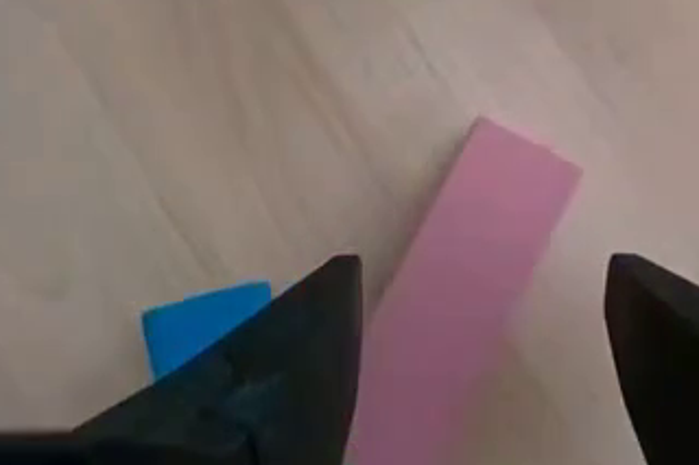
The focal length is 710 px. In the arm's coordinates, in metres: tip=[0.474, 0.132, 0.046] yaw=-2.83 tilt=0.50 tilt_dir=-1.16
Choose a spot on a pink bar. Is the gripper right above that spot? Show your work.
Pink bar: pixel (461, 297)
Going straight down, the gripper lands at: (487, 286)
Gap right in the picture ≈ -0.005 m
Gap up in the picture ≈ -0.002 m
Picture right, in the arm's axes = (cos(yaw), sin(yaw)) = (cos(-2.83), sin(-2.83)) = (-0.952, -0.307)
Picture up, in the arm's axes = (-sin(yaw), cos(yaw)) = (0.307, -0.952)
Move = gap right × picture right + gap up × picture up = -0.005 × (-0.952, -0.307) + (-0.002) × (0.307, -0.952) = (0.004, 0.003) m
New position = tip + move = (0.474, 0.132) + (0.004, 0.003) = (0.478, 0.135) m
Distance to move = √(0.004² + 0.003²) = 0.005 m
Lined up (within 0.02 m)? 0.005 < 0.02, so yes
